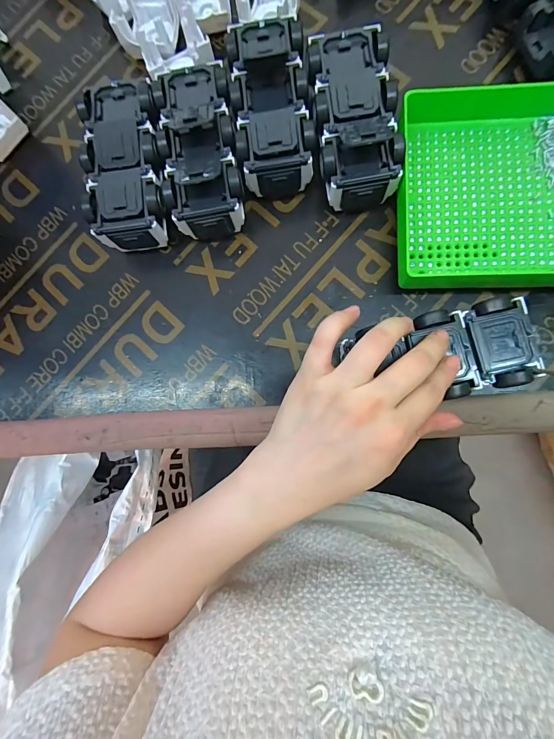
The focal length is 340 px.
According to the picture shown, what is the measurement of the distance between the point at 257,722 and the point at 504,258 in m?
0.342

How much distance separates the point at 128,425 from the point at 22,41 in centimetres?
39.1

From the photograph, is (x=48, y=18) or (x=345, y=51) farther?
(x=48, y=18)

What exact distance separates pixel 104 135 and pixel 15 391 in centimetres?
23.0

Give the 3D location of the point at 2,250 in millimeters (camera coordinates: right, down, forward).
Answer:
(-254, -110, 315)

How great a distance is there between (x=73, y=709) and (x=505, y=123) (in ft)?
1.683

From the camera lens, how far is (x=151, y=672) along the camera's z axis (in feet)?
0.768

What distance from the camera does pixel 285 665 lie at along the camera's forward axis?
0.192 metres

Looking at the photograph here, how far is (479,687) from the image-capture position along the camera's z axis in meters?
0.174

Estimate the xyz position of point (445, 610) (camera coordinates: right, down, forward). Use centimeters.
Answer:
(10.6, 15.1, 21.3)

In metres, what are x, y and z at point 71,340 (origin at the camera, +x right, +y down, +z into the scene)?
(-0.184, -0.026, 0.305)

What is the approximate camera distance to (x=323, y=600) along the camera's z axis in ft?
0.765

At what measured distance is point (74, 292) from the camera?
1.012ft

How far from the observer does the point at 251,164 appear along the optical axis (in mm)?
262

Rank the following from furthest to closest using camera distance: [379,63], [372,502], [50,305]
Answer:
[372,502], [50,305], [379,63]

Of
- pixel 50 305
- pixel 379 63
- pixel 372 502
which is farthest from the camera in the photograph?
pixel 372 502

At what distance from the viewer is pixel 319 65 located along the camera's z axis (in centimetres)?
26.5

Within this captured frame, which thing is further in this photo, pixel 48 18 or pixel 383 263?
pixel 48 18

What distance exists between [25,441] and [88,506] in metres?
0.533

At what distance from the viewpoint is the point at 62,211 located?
31.7cm

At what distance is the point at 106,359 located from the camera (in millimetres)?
302

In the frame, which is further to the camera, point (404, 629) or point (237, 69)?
point (237, 69)

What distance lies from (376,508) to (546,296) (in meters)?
0.245
